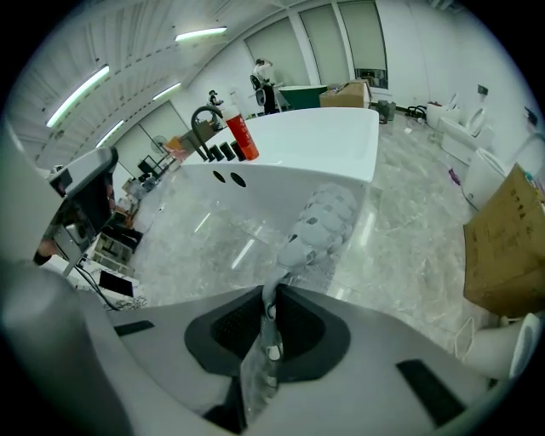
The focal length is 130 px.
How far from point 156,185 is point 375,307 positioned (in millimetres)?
5859

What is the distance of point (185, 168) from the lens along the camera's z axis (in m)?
1.076

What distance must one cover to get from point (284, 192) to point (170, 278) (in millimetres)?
1422

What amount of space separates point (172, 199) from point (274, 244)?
2357 mm

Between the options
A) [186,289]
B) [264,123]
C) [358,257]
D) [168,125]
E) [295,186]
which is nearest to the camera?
[295,186]

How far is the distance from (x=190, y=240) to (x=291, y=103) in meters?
3.792

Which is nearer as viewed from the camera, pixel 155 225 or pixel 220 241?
pixel 220 241

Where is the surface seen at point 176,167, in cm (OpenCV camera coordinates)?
(-315.7, -180.6, 351.1)

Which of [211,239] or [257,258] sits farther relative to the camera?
[211,239]

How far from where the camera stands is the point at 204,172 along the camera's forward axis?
0.872 m

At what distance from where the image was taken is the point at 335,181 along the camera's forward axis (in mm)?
332

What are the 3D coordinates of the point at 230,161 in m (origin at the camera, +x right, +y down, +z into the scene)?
(-0.206, -0.299, 0.587)

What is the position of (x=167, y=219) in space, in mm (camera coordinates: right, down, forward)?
(-1702, -41, 1759)

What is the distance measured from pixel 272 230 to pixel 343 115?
889 millimetres

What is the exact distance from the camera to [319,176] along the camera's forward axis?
35.3 centimetres

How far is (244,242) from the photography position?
1.017m

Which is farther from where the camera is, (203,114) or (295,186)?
(203,114)

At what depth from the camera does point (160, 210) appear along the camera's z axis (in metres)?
2.083

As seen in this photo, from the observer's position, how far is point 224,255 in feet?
3.316

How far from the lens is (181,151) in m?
2.669

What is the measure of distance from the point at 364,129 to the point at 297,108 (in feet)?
11.229

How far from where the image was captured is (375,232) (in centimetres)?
71.2

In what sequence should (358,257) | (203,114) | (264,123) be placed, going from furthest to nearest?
1. (203,114)
2. (264,123)
3. (358,257)
